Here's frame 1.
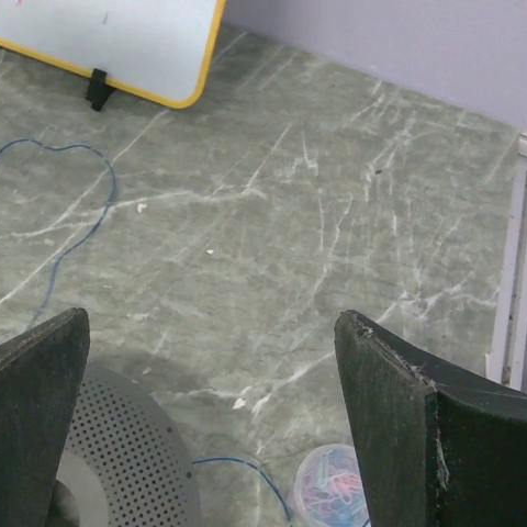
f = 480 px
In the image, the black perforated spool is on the left.
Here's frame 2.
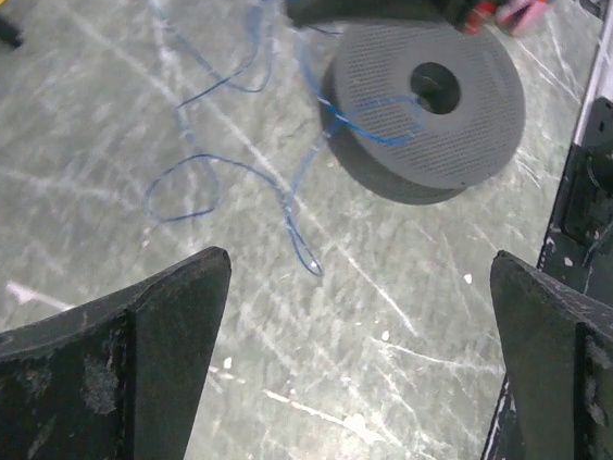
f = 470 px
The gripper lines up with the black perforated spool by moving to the right.
